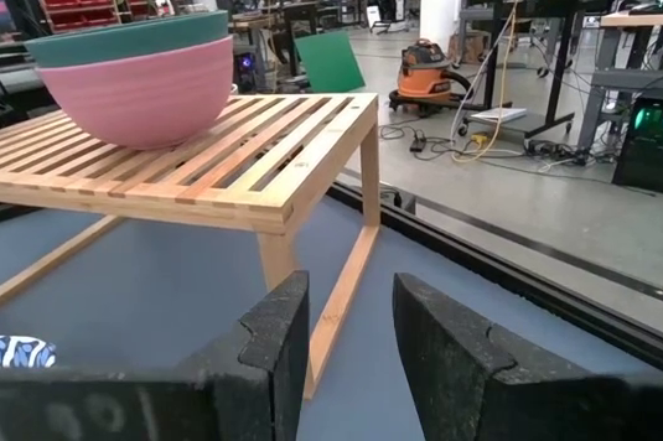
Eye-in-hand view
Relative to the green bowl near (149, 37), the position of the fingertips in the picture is lower.
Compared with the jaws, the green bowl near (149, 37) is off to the left.
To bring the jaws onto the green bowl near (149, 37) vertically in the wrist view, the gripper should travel 76 mm up.
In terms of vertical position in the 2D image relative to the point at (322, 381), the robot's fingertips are further up.
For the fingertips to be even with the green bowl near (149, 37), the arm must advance 196 mm.
